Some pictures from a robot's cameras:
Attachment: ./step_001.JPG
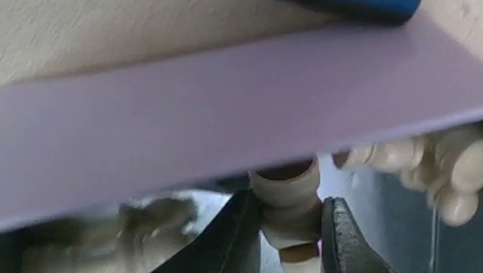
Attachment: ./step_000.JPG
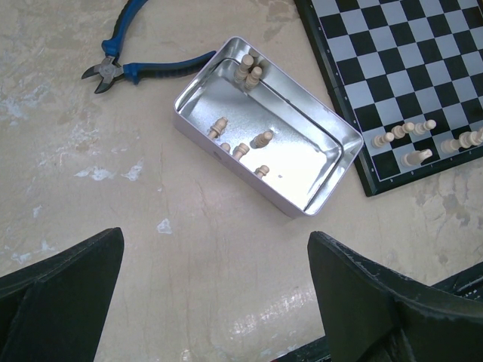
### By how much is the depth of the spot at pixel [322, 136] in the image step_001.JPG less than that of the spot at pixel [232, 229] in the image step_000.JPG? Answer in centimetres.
27.4 cm

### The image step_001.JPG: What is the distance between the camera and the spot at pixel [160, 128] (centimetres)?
11.2 cm

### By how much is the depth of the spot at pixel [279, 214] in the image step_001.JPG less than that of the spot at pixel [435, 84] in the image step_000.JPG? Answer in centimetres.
31.3 cm

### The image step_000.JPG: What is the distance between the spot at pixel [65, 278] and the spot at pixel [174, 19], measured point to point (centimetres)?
38.2 cm

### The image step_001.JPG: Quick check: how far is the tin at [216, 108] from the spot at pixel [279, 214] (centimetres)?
3.1 cm

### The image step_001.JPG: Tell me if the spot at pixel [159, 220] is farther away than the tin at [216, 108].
yes

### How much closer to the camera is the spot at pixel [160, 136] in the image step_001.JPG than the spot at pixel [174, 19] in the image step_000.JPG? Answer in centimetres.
28.9 cm

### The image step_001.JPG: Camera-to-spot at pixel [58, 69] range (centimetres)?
13.7 cm

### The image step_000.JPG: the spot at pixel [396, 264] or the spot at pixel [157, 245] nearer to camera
the spot at pixel [157, 245]

